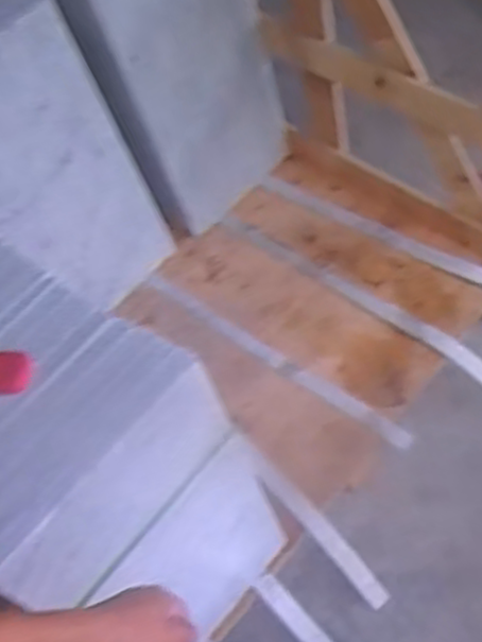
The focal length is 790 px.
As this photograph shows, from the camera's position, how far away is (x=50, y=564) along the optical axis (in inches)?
35.05

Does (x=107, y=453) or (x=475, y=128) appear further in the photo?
(x=475, y=128)

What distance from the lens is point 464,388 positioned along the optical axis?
5.102ft

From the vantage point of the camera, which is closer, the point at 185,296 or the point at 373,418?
the point at 373,418

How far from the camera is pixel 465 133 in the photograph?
142.2 centimetres

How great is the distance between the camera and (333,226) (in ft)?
5.860

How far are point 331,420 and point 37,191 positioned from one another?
2.296ft

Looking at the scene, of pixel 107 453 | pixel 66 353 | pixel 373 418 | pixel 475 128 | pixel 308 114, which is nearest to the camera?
pixel 107 453

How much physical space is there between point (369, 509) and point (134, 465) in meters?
0.715

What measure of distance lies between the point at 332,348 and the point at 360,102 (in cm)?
50.0

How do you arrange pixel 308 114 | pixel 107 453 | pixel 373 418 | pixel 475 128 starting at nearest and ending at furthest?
pixel 107 453, pixel 475 128, pixel 373 418, pixel 308 114

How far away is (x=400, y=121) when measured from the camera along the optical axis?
5.077ft

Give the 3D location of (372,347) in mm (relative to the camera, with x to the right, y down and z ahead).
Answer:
(268, 54, 1597)

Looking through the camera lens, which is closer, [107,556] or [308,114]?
[107,556]

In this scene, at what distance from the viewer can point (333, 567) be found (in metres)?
1.451

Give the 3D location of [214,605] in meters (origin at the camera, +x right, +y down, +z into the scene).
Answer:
(-0.043, 0.481, 1.335)

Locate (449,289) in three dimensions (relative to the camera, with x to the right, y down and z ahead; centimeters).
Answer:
(42.9, -6.6, 159.8)

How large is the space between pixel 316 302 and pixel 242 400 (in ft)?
0.860

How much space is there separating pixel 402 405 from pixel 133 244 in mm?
649

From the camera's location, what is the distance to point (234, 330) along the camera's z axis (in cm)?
169.8

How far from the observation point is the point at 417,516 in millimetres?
1470

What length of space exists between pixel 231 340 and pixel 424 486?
50.4 centimetres

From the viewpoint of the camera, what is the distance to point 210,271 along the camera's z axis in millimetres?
1797
